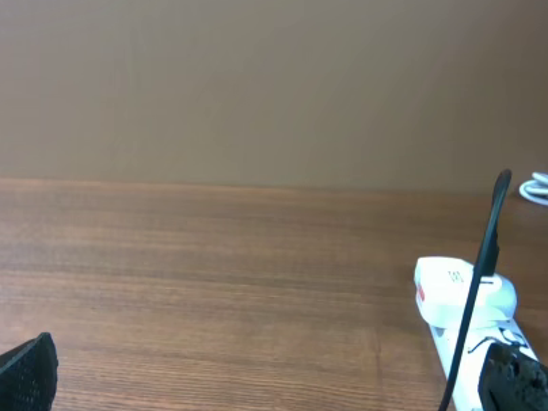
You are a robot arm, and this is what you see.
**distance camera point <19, 286>
Roughly is fine.**
42 centimeters

**distance camera point <354, 247>
Roughly is fine.**
50 centimeters

**distance camera point <311, 389>
Roughly is fine.**
32 centimeters

**distance camera point <328, 137>
Roughly is fine.**
61 centimeters

